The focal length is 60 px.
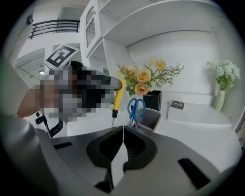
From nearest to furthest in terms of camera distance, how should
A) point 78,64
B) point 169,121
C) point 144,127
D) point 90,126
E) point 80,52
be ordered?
1. point 78,64
2. point 144,127
3. point 169,121
4. point 90,126
5. point 80,52

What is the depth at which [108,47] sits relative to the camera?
0.284m

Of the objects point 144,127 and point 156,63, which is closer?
point 156,63

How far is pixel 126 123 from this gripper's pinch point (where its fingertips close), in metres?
0.198

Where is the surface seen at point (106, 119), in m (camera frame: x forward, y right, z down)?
(0.355, -0.107, 0.135)

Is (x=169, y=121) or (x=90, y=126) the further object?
(x=90, y=126)

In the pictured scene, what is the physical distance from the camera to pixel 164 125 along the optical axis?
215mm

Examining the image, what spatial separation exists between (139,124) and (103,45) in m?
0.448

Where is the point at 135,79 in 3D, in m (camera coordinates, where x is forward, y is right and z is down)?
(0.208, 0.044, -0.071)

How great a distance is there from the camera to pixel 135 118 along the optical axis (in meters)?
0.184

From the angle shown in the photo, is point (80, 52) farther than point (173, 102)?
Yes

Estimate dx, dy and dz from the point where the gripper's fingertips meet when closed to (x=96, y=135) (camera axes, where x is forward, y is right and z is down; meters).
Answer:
(-0.043, -0.028, -0.004)

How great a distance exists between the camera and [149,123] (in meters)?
0.217

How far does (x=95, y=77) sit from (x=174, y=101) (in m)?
0.469

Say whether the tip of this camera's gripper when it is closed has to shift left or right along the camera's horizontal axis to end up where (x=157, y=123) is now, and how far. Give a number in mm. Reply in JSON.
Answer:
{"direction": "right", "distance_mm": 109}

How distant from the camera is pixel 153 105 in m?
0.282

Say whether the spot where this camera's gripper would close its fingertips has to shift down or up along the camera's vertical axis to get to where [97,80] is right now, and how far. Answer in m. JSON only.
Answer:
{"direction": "up", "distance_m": 0.088}

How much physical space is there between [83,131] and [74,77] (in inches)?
13.00

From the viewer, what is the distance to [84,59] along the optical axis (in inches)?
41.25

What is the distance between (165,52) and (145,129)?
0.464m

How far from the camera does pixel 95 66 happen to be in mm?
484

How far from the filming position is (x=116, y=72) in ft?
1.140

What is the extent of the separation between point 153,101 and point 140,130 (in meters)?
0.230

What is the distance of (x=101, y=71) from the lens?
1.397ft

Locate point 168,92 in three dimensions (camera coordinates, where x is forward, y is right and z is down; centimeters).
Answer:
(35.1, 32.1, -4.0)

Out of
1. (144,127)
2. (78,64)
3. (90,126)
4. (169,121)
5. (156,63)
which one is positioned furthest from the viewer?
(90,126)

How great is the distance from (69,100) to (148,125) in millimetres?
274
